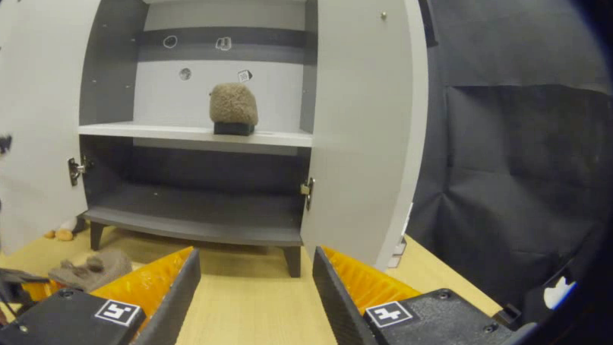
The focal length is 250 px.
Q: Compare the depth of the spot at pixel column 288, row 282 and the floor at column 247, row 339; which is closer to the camera?
A: the floor at column 247, row 339
Q: How far away does the spot at pixel column 301, row 329 sit from the point where this was shot? No need to be exact.
A: approximately 12 inches
Q: Could you estimate how far the spot at pixel column 134, row 277 is from the camera? No need to be exact.
A: approximately 3 inches
Q: I want to know how far the spot at pixel column 424, row 230 is from the floor at column 247, row 339. No need to be exact.
A: approximately 41 inches
Q: Checking: how far is the spot at pixel column 371, row 321 from my camera right now? No need to be exact.
A: approximately 3 inches
